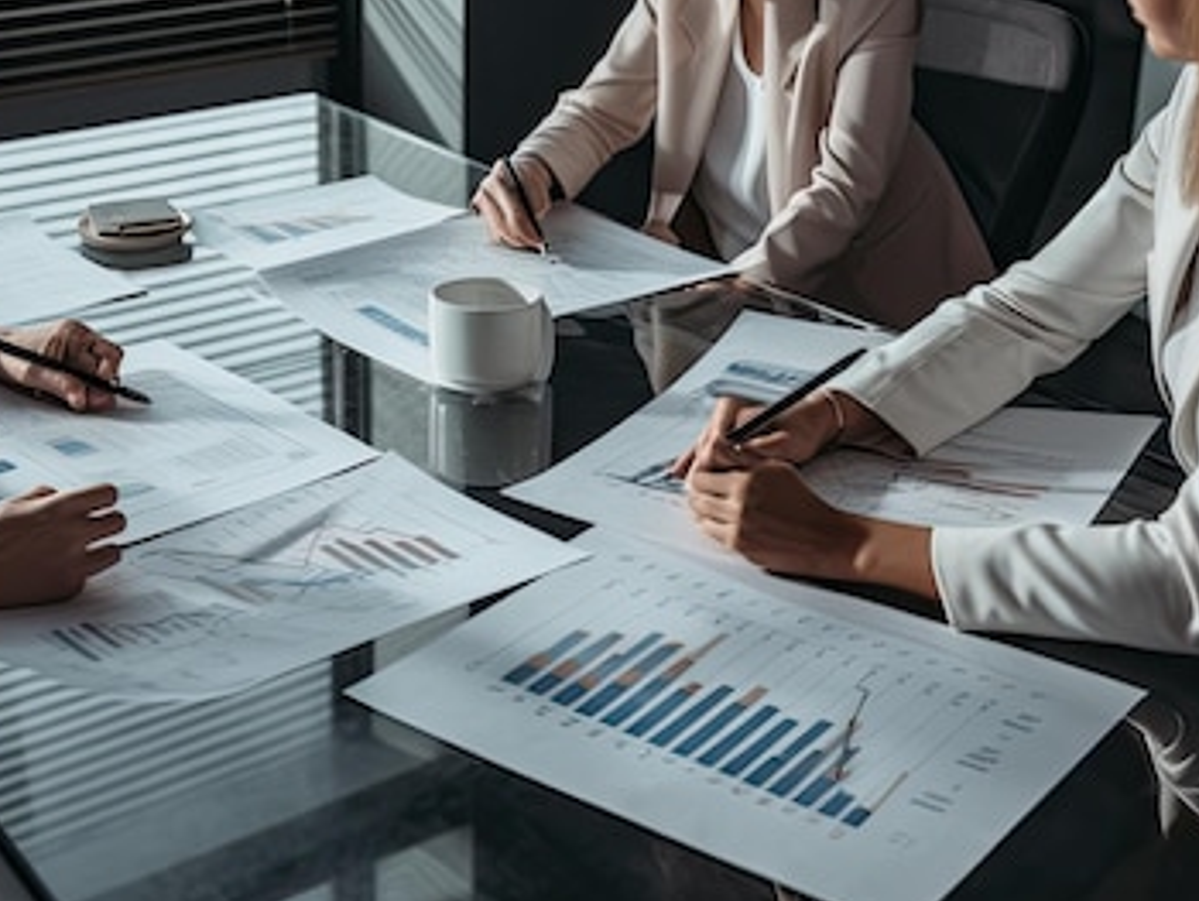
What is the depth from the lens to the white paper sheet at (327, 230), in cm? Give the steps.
Edges: (227, 259), (455, 207)
Physical span across the view ≈ 22.8 cm
Span in pixels = √((455 − 227)² + (259 − 207)²) = 234 px
Focal length ≈ 1920 px
Distance = focal length × physical span / span in pixels = 1920 × 22.8 / 234 = 187.1 cm
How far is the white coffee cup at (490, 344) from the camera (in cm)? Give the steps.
Edges: (427, 336), (553, 336)
Physical span across the view ≈ 9.5 cm
Span in pixels = 553 − 427 = 126 px
Distance = focal length × physical span / span in pixels = 1920 × 9.5 / 126 = 144.8 cm
